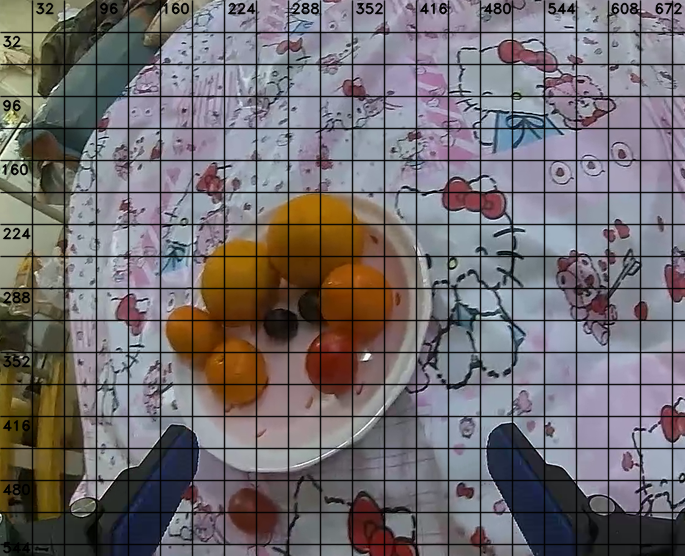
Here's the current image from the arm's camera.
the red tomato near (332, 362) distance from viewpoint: 8.0 in
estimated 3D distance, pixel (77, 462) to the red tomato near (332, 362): 61.5 in
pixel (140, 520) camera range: 2.5 in
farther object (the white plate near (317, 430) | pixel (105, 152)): pixel (105, 152)
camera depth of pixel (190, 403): 9.5 in
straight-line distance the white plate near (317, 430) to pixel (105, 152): 19.2 in
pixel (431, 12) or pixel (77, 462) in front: pixel (431, 12)
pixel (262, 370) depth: 9.5 in
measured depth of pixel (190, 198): 14.8 in
